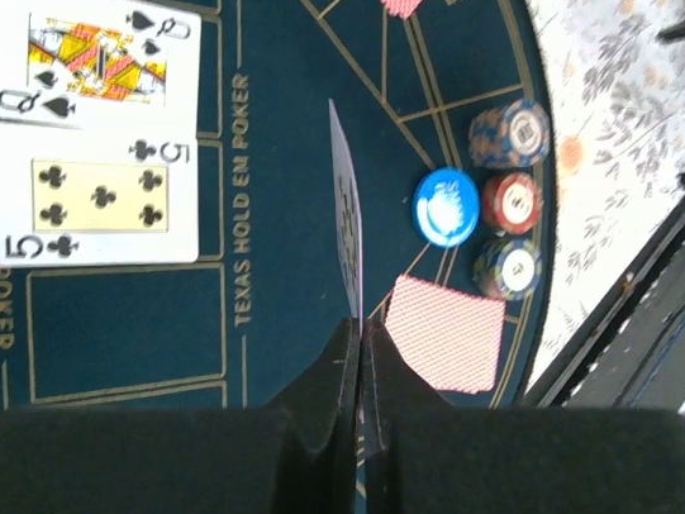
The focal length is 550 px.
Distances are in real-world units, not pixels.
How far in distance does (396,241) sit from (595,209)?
192mm

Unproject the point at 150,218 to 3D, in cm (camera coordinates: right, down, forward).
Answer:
(-9.4, -1.9, 27.2)

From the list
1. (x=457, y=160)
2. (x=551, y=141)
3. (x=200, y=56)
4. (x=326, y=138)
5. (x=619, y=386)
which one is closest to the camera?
(x=200, y=56)

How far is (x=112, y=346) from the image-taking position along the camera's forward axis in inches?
10.59

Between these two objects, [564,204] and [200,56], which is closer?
[200,56]

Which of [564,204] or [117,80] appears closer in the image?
[117,80]

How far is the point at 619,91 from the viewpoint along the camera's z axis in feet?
1.41

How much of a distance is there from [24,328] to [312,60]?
0.20 m

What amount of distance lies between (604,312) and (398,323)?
0.21 metres

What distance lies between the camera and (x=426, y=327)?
35.0 cm

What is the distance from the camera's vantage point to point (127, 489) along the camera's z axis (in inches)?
1.23

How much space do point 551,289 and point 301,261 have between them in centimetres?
20.7

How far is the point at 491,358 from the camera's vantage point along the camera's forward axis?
14.87 inches

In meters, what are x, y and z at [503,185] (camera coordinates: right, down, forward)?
(0.106, -0.047, 0.352)

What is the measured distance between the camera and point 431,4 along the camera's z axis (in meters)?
0.34

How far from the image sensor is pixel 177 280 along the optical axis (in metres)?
0.28

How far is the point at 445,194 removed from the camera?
1.132 feet

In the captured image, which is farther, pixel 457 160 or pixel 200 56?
pixel 457 160

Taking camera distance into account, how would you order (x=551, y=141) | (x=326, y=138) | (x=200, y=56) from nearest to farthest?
(x=200, y=56) < (x=326, y=138) < (x=551, y=141)

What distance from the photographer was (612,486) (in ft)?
0.10

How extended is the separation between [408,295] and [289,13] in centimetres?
17.8

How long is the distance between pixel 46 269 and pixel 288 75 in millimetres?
155

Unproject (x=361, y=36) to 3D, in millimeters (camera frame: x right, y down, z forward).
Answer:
(11, -129, 318)
